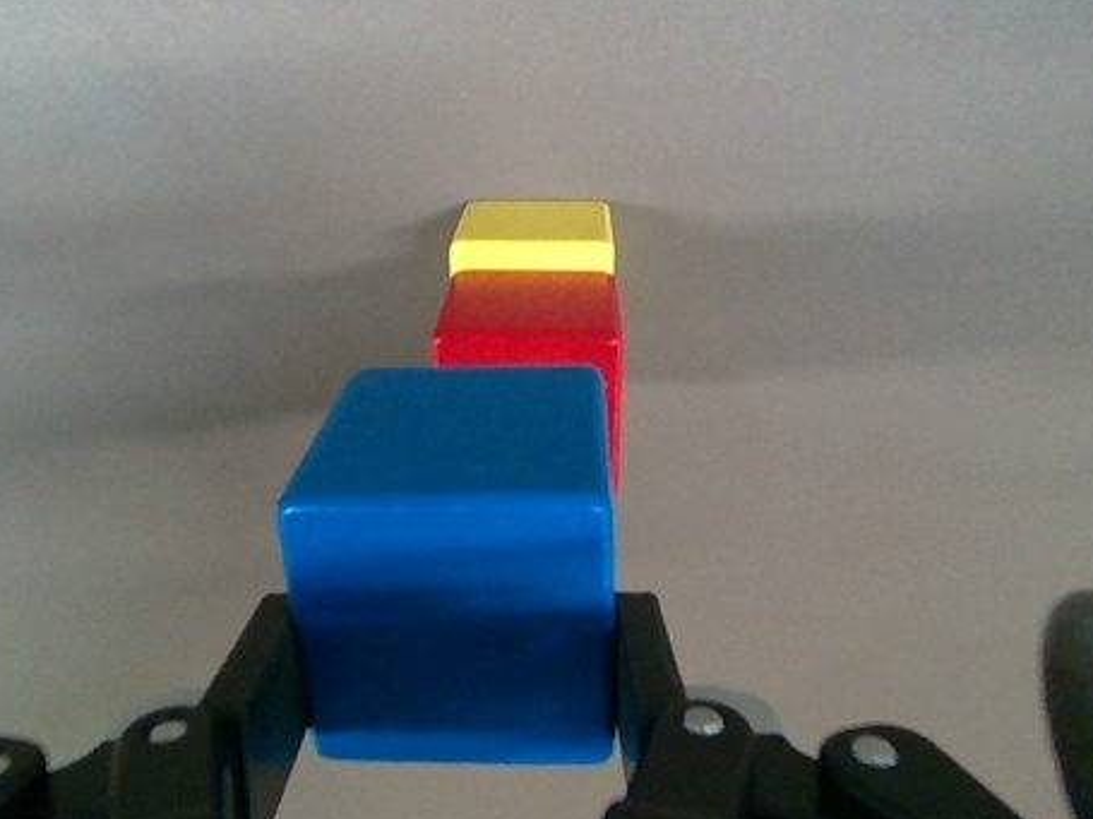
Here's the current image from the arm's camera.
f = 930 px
Question: With fingers that open to 0.069 m, is the blue block at 448,522 narrow enough for the gripper to close around it? Answer yes or no.
Answer: Yes

Question: which way does the blue block at 448,522 move in the image to get to the yellow block at 500,234, up or down?
Answer: Up

Question: In the photo, compared with the blue block at 448,522, is the red block at 500,318 down or up?
Answer: Up

Question: Which way does the blue block at 448,522 need to move relative to the camera to reach the yellow block at 500,234, farther or closer?
Answer: Farther

Question: The red block at 500,318 is the target. Does the blue block at 448,522 need to go farther from the camera or closer to it to reach it? Answer with one word.
Answer: Farther

